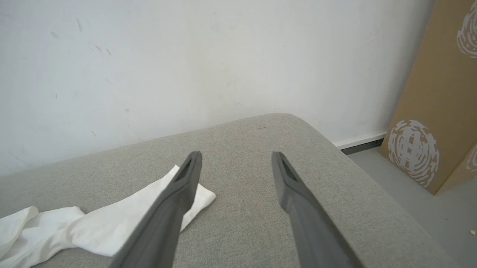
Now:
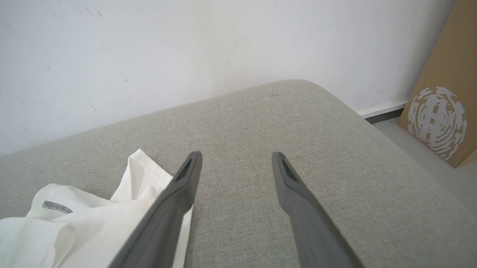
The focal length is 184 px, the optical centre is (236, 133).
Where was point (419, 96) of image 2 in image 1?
[395, 127]
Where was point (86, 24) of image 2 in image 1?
[96, 59]
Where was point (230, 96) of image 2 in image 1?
[222, 127]
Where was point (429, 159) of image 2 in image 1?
[409, 186]
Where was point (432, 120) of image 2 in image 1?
[409, 150]
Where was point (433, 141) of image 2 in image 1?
[412, 169]
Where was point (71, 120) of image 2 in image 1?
[69, 143]
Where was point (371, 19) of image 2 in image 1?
[347, 62]
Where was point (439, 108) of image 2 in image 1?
[414, 139]
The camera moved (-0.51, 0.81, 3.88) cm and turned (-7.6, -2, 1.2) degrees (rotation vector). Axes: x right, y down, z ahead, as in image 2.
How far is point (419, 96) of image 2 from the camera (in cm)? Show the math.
In image 1: (395, 127)
Lens distortion: too large to triangulate
Depth ≈ 60.3 cm
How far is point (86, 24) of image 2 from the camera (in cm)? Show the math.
In image 1: (96, 59)
Lens distortion: too large to triangulate
Depth ≈ 38.1 cm
